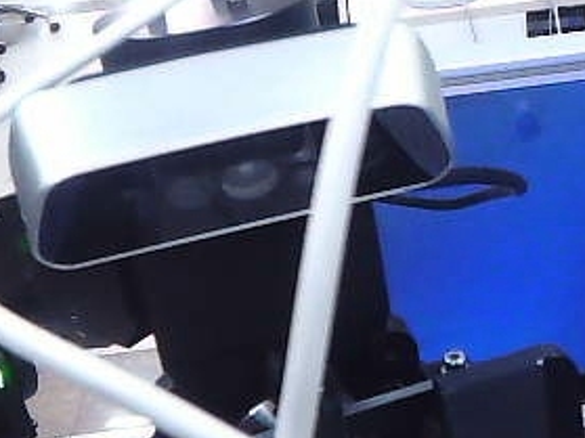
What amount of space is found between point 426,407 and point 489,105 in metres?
0.415

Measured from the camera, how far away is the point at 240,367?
21.5cm

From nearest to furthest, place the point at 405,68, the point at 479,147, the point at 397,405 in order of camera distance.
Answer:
the point at 405,68 < the point at 397,405 < the point at 479,147

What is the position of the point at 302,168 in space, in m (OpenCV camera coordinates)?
(0.002, -0.009, 0.169)

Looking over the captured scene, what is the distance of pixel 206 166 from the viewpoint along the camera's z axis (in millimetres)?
164

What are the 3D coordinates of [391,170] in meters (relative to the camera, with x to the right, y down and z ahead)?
(0.018, -0.009, 0.173)

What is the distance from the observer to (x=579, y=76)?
0.583 metres

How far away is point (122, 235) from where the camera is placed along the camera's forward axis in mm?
171

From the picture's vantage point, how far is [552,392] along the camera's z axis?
7.60 inches

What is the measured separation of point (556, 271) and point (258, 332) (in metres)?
0.485

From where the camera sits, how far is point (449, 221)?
2.102 ft

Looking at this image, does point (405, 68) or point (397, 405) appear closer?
point (405, 68)

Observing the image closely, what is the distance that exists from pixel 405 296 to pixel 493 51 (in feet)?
0.601

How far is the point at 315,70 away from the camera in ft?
0.551

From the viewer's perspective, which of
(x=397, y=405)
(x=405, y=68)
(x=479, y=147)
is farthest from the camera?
(x=479, y=147)

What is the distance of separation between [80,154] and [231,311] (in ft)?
0.196

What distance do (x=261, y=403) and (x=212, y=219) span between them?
0.200 feet

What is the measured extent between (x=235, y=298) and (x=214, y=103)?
0.180ft

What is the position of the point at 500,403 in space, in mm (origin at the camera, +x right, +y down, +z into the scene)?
(41, 37, 190)

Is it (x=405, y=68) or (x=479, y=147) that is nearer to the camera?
(x=405, y=68)

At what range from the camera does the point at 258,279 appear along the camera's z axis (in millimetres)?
203

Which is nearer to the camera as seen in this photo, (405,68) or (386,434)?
(405,68)

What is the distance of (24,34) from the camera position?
4461 mm
